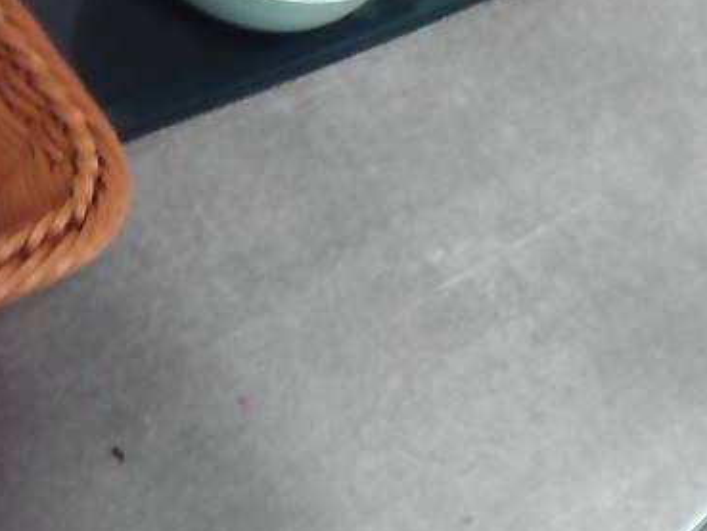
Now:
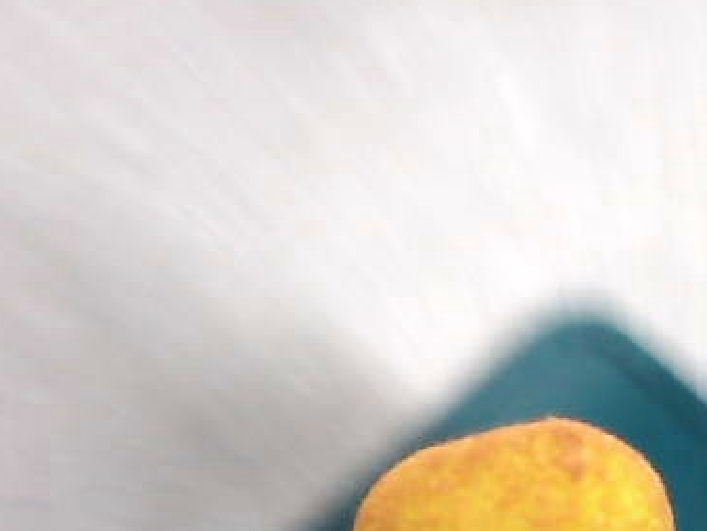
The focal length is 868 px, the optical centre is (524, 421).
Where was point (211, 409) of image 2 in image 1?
out of view
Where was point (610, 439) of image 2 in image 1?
out of view
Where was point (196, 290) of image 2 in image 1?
out of view
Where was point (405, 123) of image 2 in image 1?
out of view
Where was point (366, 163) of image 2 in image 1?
out of view
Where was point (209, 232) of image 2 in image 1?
out of view
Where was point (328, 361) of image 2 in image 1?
out of view
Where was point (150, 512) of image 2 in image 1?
out of view
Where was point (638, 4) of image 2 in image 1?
out of view
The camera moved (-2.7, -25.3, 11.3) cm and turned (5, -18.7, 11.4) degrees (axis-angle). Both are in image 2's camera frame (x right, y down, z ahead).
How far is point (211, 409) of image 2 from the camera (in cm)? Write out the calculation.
Same point in image 1: out of view, so can't triangulate
Depth by eye: about 33.4 cm
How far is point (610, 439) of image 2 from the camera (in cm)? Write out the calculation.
Same point in image 1: out of view, so can't triangulate
Depth by eye: about 12.9 cm
